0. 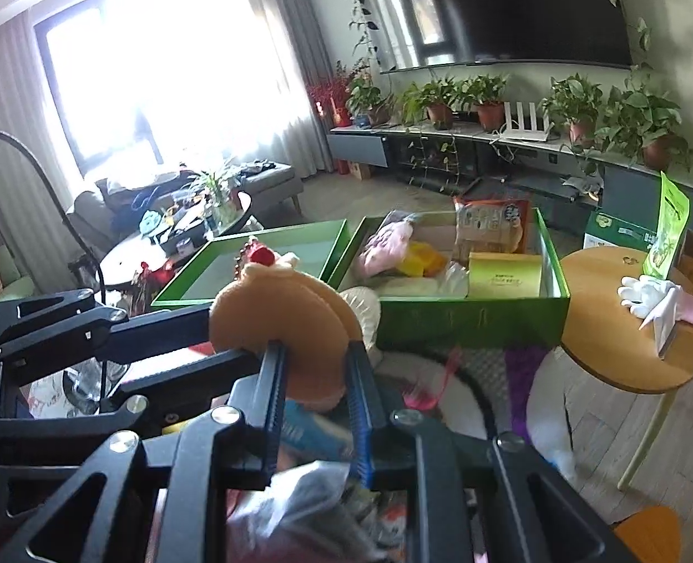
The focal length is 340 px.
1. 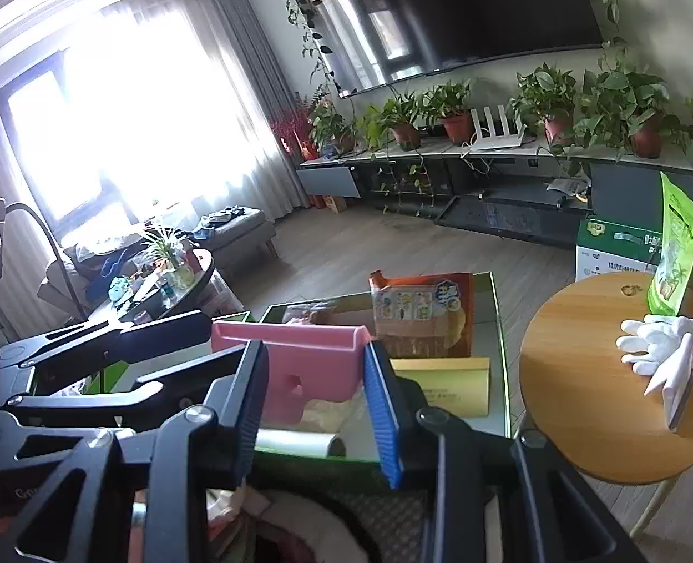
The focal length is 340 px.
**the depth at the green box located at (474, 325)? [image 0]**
0.34m

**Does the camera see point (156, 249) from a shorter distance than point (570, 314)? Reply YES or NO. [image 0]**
NO

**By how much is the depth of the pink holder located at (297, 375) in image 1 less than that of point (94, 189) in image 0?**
1.31m

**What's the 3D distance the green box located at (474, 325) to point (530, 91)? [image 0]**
1.49m

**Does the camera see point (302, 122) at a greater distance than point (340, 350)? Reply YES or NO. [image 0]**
YES

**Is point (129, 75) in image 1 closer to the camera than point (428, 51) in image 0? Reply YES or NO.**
NO

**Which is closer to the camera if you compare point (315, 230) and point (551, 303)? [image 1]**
point (551, 303)

